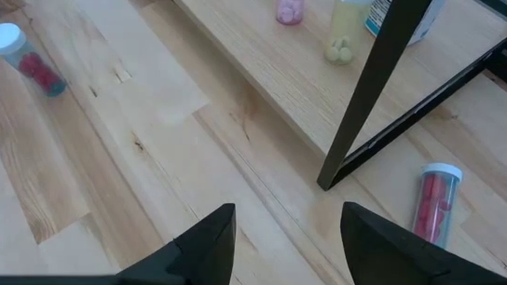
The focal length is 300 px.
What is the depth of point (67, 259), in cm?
22.1
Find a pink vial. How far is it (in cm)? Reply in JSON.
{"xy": [293, 15], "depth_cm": 24.2}
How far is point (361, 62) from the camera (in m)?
0.230
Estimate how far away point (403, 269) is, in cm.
6.6
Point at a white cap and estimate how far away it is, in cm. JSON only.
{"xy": [6, 38], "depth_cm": 22.8}
